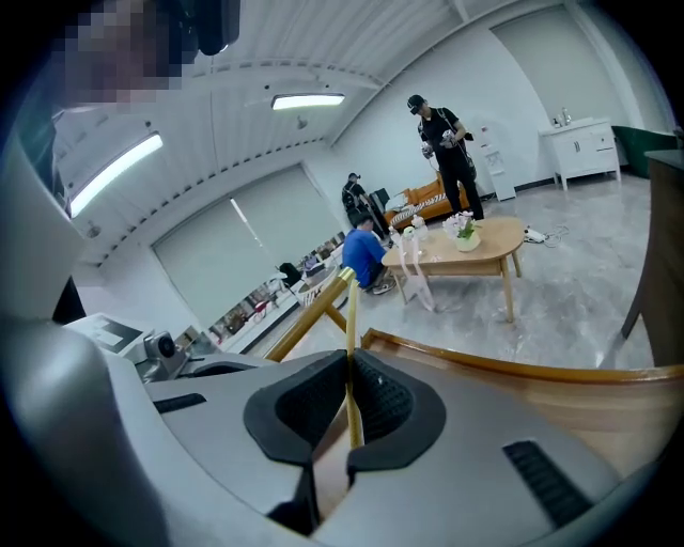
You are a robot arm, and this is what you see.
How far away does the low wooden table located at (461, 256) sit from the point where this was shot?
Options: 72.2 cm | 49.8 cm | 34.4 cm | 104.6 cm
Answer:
72.2 cm
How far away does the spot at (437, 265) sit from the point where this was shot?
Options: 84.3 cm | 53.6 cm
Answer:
84.3 cm
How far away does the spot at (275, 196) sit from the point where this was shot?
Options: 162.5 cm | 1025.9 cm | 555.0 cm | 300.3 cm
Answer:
300.3 cm
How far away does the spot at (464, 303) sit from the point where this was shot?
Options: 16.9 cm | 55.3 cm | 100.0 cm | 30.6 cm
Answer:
100.0 cm
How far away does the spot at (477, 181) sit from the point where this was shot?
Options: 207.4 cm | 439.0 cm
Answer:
207.4 cm
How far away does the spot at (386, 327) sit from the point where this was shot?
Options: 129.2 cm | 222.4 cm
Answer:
129.2 cm
